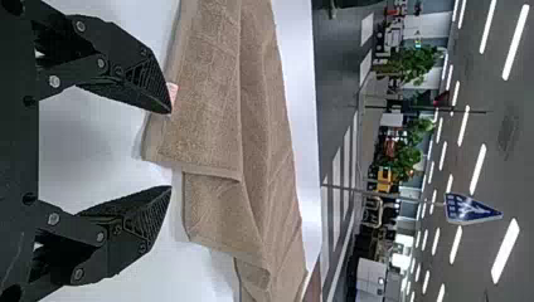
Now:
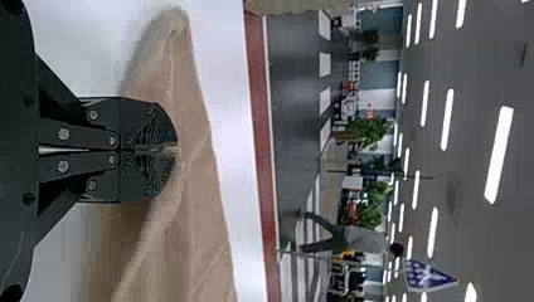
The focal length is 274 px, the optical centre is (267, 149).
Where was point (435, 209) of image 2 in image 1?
[483, 146]
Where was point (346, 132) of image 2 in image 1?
[389, 65]
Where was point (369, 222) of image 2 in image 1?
[407, 159]
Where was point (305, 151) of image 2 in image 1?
[344, 86]
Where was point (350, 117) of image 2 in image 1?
[394, 48]
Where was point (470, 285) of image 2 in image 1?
[513, 221]
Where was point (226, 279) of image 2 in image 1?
[290, 184]
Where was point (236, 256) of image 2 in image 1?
[297, 164]
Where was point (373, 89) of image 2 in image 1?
[424, 14]
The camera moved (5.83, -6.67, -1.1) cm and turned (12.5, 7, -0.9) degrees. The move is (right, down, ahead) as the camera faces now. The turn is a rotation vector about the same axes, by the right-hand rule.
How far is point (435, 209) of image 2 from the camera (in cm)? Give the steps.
Match in image 1: (483, 146)
Lens distortion: small
Corrected for the turn = (483, 146) rotated by (-12.5, -7, 0.9) degrees = (437, 207)
Shift in x = 437 - 435 = 2 px, too small to triangulate
Depth by eye ≈ 614.5 cm
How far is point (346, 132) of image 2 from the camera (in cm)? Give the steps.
Match in image 1: (389, 65)
Lens distortion: small
Corrected for the turn = (389, 65) rotated by (-12.5, -7, 0.9) degrees = (348, 131)
Shift in x = 348 - 346 = 2 px, too small to triangulate
Depth by eye ≈ 857.5 cm
